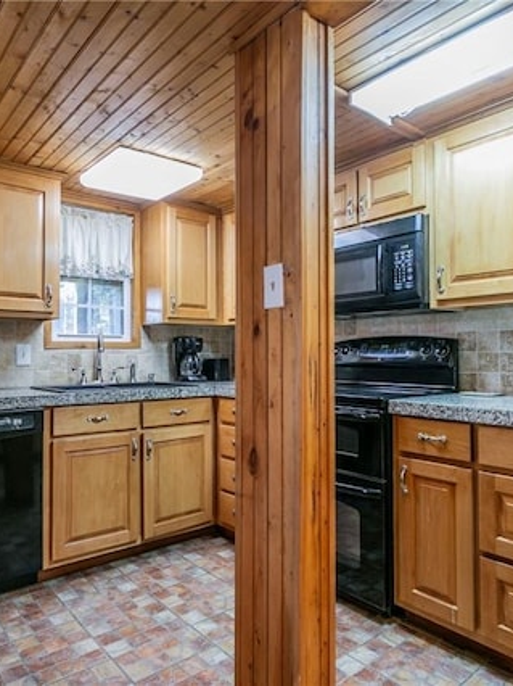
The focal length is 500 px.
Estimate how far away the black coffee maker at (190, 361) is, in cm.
363.9
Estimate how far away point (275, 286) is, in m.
1.455
